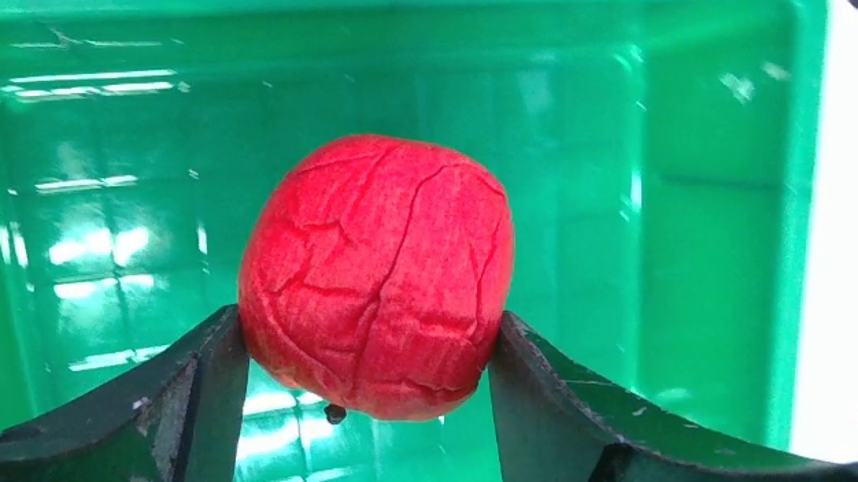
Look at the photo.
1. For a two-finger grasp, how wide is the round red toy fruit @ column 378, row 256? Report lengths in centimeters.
5.6 centimeters
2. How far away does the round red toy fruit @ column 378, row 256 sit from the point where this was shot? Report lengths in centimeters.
11.9 centimeters
